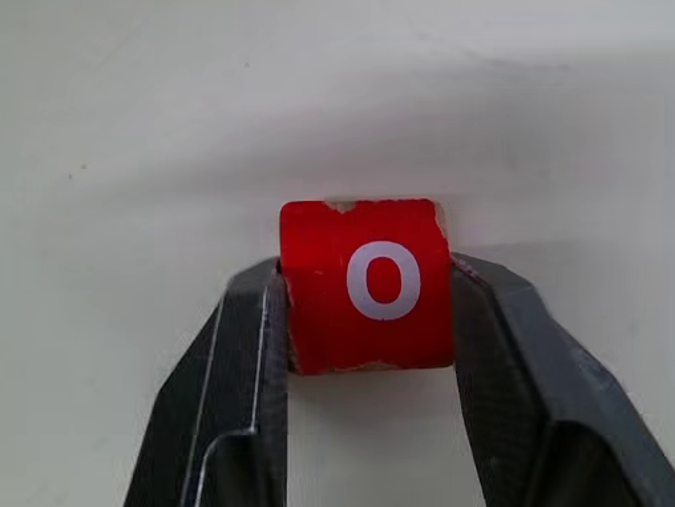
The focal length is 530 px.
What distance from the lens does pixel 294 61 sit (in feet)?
0.37

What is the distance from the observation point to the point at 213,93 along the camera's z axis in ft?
0.36

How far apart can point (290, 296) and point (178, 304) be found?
24mm

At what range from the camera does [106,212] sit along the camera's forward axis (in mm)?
103

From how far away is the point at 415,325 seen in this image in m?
0.09

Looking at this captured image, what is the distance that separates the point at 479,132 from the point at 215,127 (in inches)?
2.19

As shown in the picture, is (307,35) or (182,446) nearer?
(182,446)

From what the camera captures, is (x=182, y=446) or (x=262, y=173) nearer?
(x=182, y=446)

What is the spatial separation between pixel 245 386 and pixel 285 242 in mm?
35

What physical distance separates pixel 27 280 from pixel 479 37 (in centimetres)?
10.8

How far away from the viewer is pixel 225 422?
0.197 feet

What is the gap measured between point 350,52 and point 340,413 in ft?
0.24

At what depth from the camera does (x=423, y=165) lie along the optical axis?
0.11m

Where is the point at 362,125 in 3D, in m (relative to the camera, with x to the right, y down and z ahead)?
(0.005, -0.027, 0.111)

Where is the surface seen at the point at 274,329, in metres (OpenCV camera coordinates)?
(-0.009, 0.011, 0.078)

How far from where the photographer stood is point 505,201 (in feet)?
0.36

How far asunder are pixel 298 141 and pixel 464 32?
45 mm

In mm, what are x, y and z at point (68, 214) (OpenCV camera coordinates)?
(-54, -8, 102)

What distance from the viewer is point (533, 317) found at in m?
0.07

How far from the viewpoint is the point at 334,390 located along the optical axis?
10.0cm
